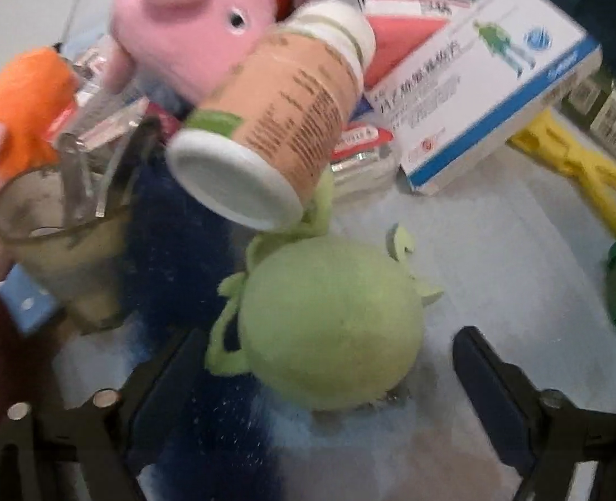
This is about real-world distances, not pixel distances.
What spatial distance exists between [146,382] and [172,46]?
133mm

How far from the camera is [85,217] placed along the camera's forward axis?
12.6 cm

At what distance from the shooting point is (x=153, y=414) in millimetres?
75

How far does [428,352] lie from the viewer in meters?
0.137

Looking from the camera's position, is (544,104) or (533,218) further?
(533,218)

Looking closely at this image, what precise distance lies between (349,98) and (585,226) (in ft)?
0.499

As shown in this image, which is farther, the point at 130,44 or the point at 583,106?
the point at 583,106

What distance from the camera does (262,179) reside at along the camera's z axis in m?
0.094

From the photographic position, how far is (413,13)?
150 mm

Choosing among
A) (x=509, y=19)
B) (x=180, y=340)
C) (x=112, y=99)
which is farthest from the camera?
(x=112, y=99)

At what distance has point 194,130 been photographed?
93 millimetres

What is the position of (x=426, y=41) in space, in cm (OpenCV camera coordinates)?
(6.5, -11.5, 15.6)

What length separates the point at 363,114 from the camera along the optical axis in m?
0.155

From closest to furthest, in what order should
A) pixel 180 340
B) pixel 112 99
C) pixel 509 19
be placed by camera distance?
pixel 180 340 → pixel 509 19 → pixel 112 99

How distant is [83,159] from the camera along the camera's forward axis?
155 millimetres

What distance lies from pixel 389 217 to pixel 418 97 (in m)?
0.064

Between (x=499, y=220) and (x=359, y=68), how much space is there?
10.3 cm

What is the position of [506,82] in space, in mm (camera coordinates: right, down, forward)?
(90, -76, 123)

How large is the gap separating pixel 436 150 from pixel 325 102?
0.070m

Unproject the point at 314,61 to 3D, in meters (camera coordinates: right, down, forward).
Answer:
(0.001, -0.065, 0.105)

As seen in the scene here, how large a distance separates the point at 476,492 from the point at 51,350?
0.771ft

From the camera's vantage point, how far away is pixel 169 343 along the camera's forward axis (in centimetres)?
9.7

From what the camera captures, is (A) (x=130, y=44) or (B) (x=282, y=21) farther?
(B) (x=282, y=21)
